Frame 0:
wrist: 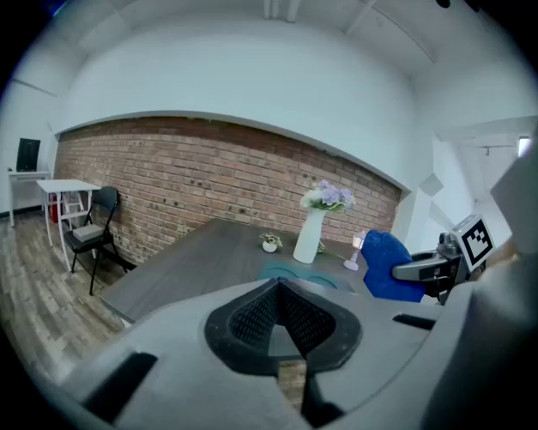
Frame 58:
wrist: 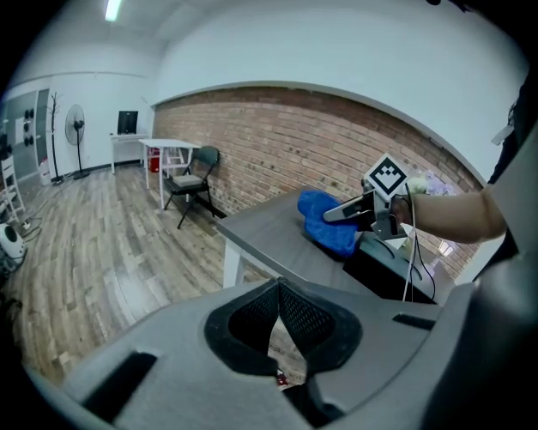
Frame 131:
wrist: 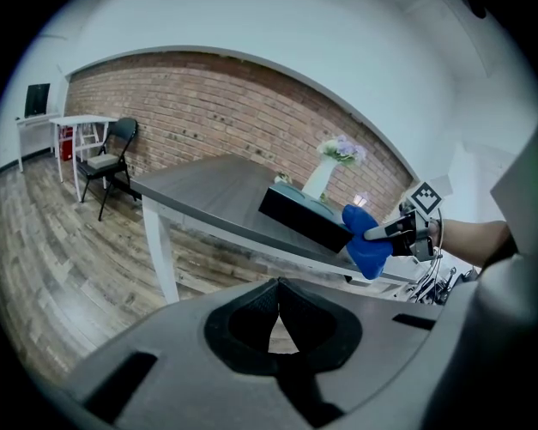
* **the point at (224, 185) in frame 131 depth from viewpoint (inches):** 14
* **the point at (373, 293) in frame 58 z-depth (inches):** 8
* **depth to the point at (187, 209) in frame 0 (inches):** 34
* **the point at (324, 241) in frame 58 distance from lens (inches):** 11
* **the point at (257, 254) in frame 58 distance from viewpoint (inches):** 10
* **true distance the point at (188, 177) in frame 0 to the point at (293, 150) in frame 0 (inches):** 31
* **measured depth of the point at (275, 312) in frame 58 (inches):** 4
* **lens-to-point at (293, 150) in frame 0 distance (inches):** 34
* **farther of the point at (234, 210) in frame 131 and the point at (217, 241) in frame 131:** point at (217, 241) in frame 131
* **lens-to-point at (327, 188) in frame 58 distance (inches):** 34
